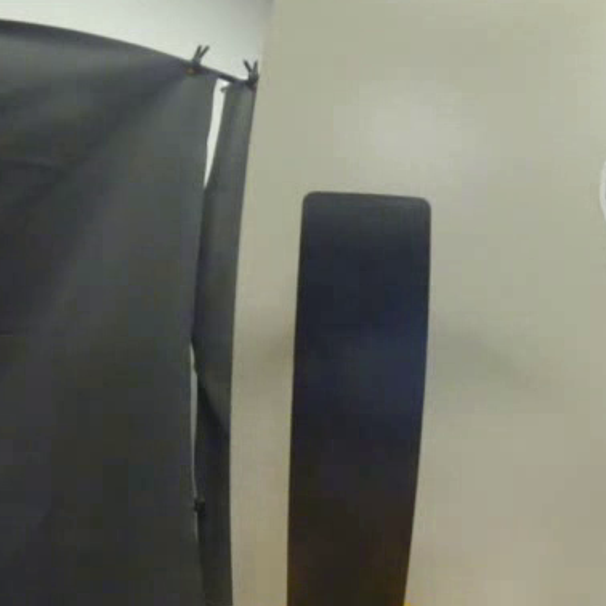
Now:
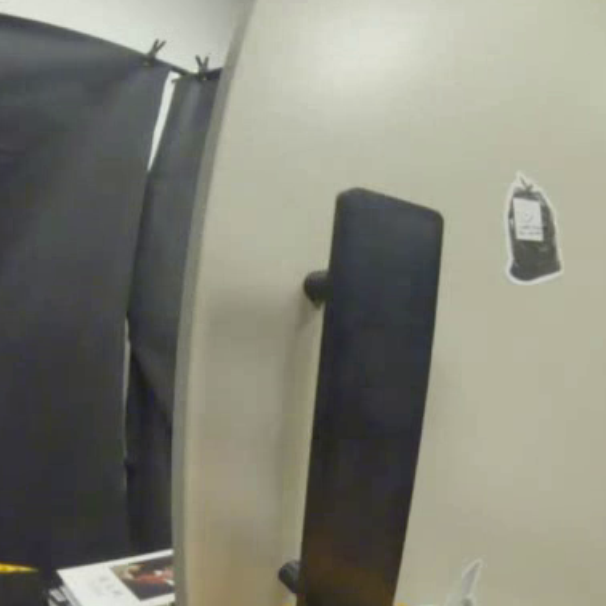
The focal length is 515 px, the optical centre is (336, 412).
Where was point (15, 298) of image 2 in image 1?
[68, 324]
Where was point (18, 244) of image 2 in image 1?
[68, 268]
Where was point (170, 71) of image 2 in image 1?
[218, 78]
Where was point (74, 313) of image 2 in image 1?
[131, 337]
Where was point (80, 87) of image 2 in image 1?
[121, 97]
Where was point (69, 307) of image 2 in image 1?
[125, 331]
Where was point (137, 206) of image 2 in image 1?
[195, 221]
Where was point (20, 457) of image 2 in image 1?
[79, 485]
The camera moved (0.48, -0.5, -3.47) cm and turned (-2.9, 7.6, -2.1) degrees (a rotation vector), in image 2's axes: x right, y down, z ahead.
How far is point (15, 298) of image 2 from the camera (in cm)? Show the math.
Same point in image 1: (68, 324)
Lens distortion: too large to triangulate
Depth by eye: about 69.7 cm
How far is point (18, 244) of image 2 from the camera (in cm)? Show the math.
Same point in image 1: (68, 268)
Lens distortion: too large to triangulate
Depth by eye: about 67.0 cm
